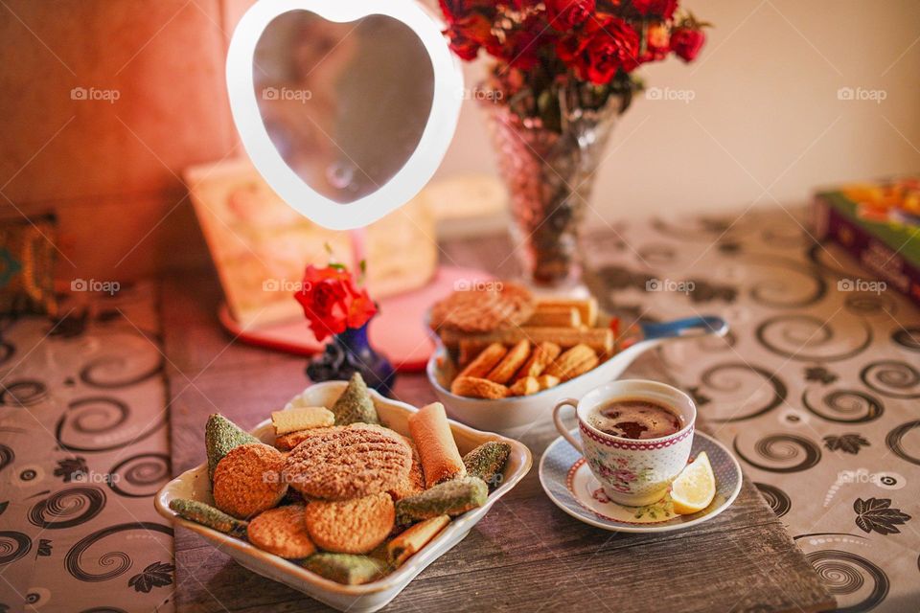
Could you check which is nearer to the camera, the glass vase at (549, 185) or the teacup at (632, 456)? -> the teacup
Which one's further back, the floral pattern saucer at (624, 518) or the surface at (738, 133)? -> the surface at (738, 133)
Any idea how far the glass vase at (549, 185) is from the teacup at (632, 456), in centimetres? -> 34.9 centimetres
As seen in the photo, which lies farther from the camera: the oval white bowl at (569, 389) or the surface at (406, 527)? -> the oval white bowl at (569, 389)
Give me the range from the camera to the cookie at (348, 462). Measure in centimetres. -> 91.7 centimetres
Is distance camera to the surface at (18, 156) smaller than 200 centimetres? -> yes
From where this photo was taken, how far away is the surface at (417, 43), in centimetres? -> 107.0 centimetres
